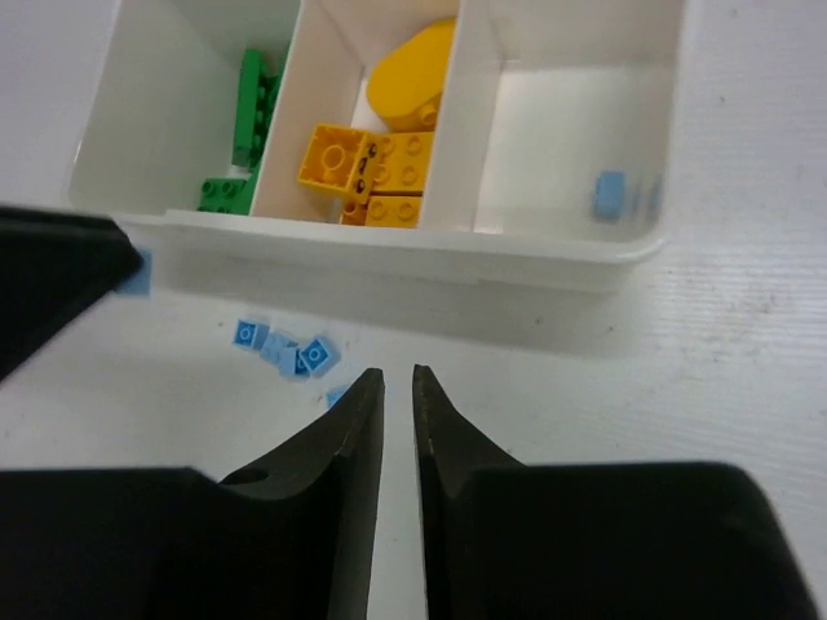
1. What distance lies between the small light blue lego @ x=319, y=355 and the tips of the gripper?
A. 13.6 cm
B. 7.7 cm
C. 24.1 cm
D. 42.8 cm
A. 13.6 cm
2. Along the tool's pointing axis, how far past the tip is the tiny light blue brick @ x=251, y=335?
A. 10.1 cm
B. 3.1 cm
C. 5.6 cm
A. 10.1 cm
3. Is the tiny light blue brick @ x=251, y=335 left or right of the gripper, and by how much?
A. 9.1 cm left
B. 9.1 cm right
A. 9.1 cm left
